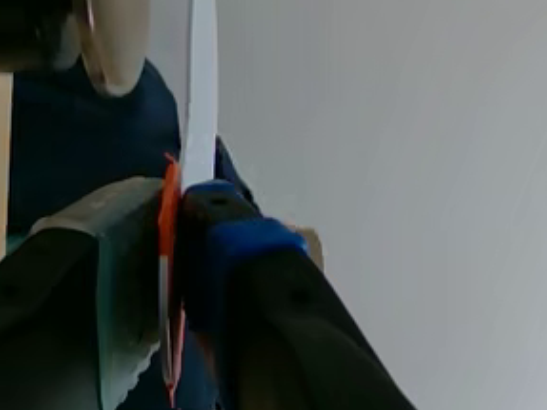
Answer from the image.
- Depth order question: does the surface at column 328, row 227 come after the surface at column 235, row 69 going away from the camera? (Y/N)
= Y
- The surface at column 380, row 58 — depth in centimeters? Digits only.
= 93.2
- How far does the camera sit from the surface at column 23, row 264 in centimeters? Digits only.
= 9.3
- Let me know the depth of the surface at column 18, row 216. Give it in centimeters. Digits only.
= 53.0
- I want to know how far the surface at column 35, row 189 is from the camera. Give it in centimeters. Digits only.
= 52.5
